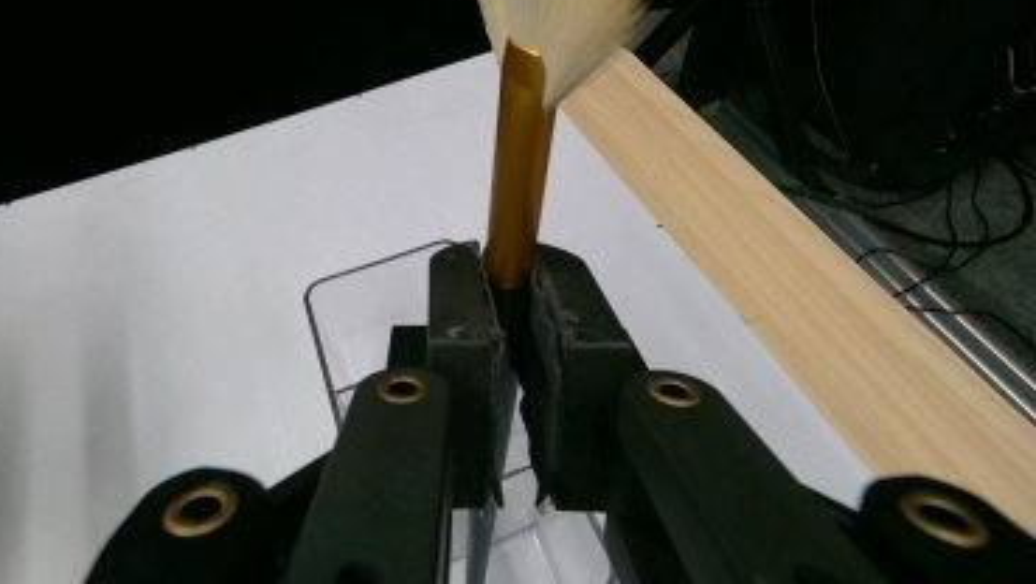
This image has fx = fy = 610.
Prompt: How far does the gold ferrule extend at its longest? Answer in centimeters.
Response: 3.6

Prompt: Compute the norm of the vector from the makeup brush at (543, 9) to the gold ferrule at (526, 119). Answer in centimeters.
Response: 1.5

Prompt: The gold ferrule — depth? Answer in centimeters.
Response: 8.4

